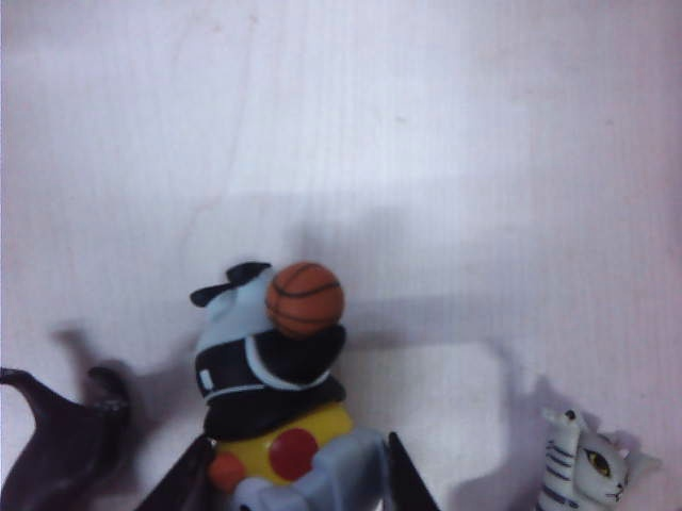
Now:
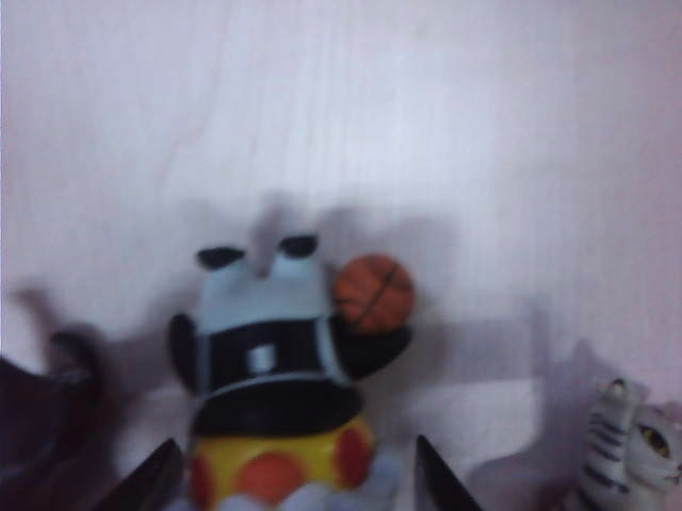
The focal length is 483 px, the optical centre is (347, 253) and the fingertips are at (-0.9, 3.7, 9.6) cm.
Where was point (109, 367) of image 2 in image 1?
[138, 397]
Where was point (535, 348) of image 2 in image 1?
[501, 382]
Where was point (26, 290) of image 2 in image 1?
[66, 331]
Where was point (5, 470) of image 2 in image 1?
[54, 483]
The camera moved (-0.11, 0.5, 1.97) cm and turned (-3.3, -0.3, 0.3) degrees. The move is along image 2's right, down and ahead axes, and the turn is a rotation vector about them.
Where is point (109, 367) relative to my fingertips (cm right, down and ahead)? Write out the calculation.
Same point in image 1: (138, 397)
Lens distortion: small
Corrected for the turn = (138, 397) rotated by (3.3, 0.3, -0.3) degrees = (145, 368)
Parallax in x = 145 - 109 = 36 px
Pixels from centre = 145 - 347 = -202 px
Depth = (focal length × move right - pixels from centre × move ahead) / parallax = (483 × (-0.11) - (-202) × 1.97) / 36 = (-53.13 - (-397.94)) / 36 = 344.81 / 36 = 9.6 cm
Right of the camera = (x - centre x) × depth / focal length = (109 - 347) × 9.6 / 483 = -4.7 cm
Down from the camera = (y - centre y) × depth / focal length = (367 - 253) × 9.6 / 483 = 2.3 cm
Offset = (right, down, depth) - fingertips = (-4.7, 2.3, 9.6) - (-0.9, 3.7, 9.6) = (-3.8, -1.4, 0.0) cm
Would closing now pinch that exact spot? maybe
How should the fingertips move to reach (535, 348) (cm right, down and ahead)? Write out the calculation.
Same point in image 1: (501, 382)
Lens distortion: small
Corrected for the turn = (501, 382) rotated by (3.3, 0.3, -0.3) degrees = (502, 352)
Parallax in x = 502 - 535 = -33 px
Pixels from centre = 502 - 347 = 155 px
Depth = (focal length × move right - pixels from centre × move ahead) / parallax = (483 × (-0.11) - 155 × 1.97) / (-33) = (-53.13 - 305.35) / (-33) = -358.48 / (-33) = 10.9 cm
Right of the camera = (x - centre x) × depth / focal length = (535 - 347) × 10.9 / 483 = 4.2 cm
Down from the camera = (y - centre y) × depth / focal length = (348 - 253) × 10.9 / 483 = 2.1 cm
Offset = (right, down, depth) - fingertips = (4.2, 2.1, 10.9) - (-0.9, 3.7, 9.6) = (5.1, -1.6, 1.3) cm
Would closing now pinch that exact spot? no
